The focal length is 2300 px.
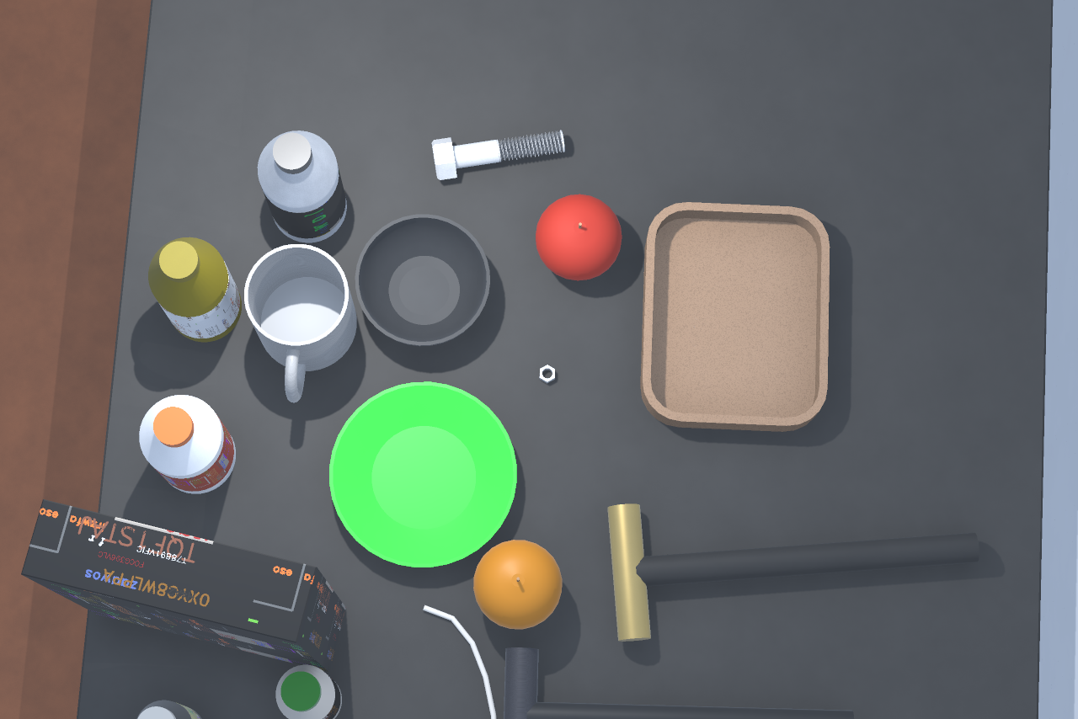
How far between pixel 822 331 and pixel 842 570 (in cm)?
19.9

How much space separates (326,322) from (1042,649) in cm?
70.1

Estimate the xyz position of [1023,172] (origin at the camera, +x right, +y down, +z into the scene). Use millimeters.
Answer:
(417, -161, 1973)

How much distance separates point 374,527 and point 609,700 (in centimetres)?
23.9

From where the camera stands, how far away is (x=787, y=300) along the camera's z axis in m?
1.944

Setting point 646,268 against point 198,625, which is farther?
point 646,268

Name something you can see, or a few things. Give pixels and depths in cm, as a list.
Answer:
- box (185, 584): 159.0 cm
- bottle (308, 694): 174.7 cm

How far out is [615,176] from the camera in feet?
6.454

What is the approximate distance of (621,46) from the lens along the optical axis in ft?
6.531

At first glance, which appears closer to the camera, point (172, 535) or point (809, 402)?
point (172, 535)

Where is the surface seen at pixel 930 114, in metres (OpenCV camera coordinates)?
(0.338, -0.212, 1.983)

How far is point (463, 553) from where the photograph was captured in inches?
73.92

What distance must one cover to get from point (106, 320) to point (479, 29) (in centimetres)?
85.3

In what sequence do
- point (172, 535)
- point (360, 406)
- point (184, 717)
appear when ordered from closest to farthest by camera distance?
point (172, 535) → point (184, 717) → point (360, 406)

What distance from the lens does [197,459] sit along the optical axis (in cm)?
180.2

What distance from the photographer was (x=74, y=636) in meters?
2.600

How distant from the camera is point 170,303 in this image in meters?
1.817

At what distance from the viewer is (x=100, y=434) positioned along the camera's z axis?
104.22 inches
